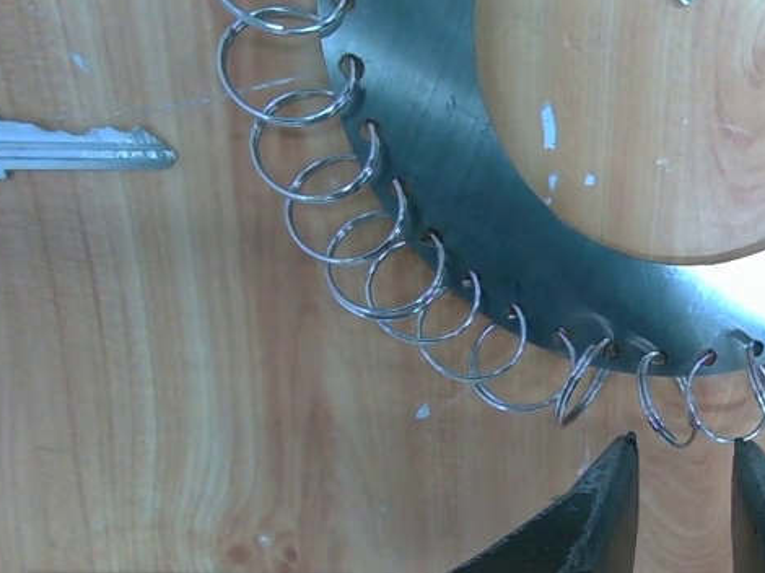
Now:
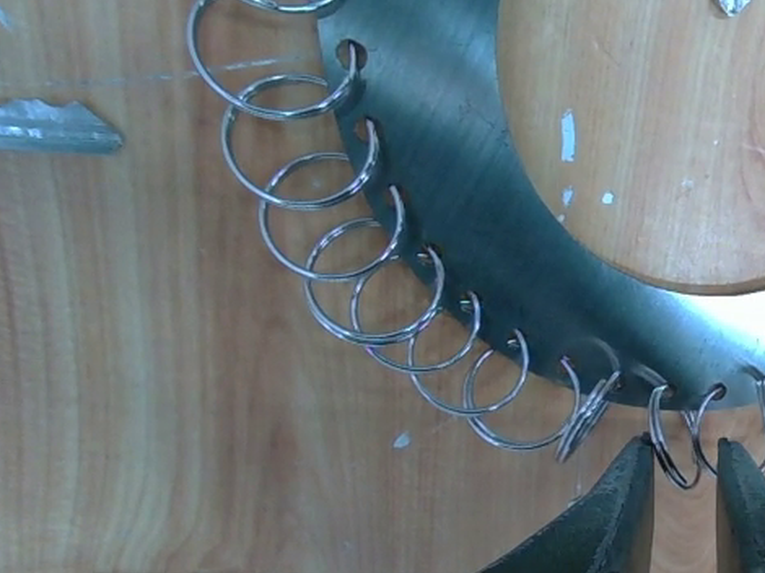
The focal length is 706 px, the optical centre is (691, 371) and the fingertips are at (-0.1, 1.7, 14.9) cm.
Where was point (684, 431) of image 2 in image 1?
[679, 398]
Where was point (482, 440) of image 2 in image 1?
[492, 407]
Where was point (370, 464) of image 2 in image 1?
[397, 434]
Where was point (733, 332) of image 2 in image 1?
[718, 299]
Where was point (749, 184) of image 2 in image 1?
[721, 159]
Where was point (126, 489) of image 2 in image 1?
[195, 459]
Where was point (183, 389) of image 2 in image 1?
[235, 370]
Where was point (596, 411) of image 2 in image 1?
[593, 377]
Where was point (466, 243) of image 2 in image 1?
[462, 227]
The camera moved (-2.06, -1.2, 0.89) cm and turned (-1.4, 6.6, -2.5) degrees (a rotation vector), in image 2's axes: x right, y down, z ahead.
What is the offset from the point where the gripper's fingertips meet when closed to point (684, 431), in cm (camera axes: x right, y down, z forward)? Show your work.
Same point in image 1: (679, 398)
Lens distortion: small
Corrected for the turn = (679, 398) rotated by (1.4, -6.6, 2.5) degrees = (596, 379)
Disparity in x = 596 - 684 = -88 px
Pixels from centre = 596 - 691 = -95 px
Depth = (focal length · move right - pixels from centre · move ahead) / disparity = (706 · (-2.06) - (-95) · 0.89) / (-88) = (-1454.36 - (-84.55)) / (-88) = -1369.81 / (-88) = 15.6 cm
Right of the camera = (x - centre x) · depth / focal length = (684 - 691) · 15.6 / 706 = -0.2 cm
Down from the camera = (y - centre y) · depth / focal length = (431 - 371) · 15.6 / 706 = 1.3 cm
Offset = (right, down, depth) - fingertips = (-0.2, 1.3, 15.6) - (-0.1, 1.7, 14.9) = (-0.1, -0.4, 0.7) cm
Between the fingers? maybe
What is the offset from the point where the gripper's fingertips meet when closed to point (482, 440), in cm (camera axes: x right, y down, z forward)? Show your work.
Same point in image 1: (492, 407)
Lens distortion: small
Corrected for the turn = (492, 407) rotated by (1.4, -6.6, 2.5) degrees = (400, 380)
Disparity in x = 400 - 482 = -82 px
Pixels from centre = 400 - 691 = -291 px
Depth = (focal length · move right - pixels from centre · move ahead) / disparity = (706 · (-2.06) - (-291) · 0.89) / (-82) = (-1454.36 - (-258.99)) / (-82) = -1195.37 / (-82) = 14.6 cm
Right of the camera = (x - centre x) · depth / focal length = (482 - 691) · 14.6 / 706 = -4.3 cm
Down from the camera = (y - centre y) · depth / focal length = (440 - 371) · 14.6 / 706 = 1.4 cm
Offset = (right, down, depth) - fingertips = (-4.3, 1.4, 14.6) - (-0.1, 1.7, 14.9) = (-4.2, -0.3, -0.3) cm
Between the fingers? maybe
